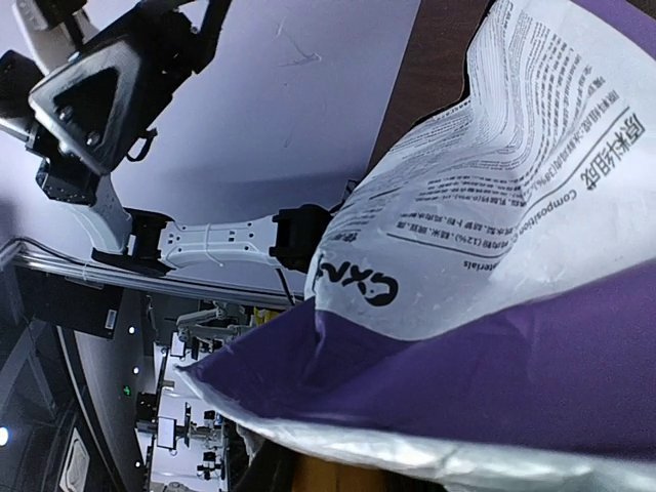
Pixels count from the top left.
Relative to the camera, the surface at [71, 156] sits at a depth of 24.8cm.
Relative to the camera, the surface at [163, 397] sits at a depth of 316.1cm.
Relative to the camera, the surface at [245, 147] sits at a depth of 60.1cm.
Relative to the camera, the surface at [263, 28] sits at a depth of 49.7cm.
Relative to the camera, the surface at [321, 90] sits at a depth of 56.7cm.
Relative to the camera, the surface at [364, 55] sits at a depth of 54.5cm.
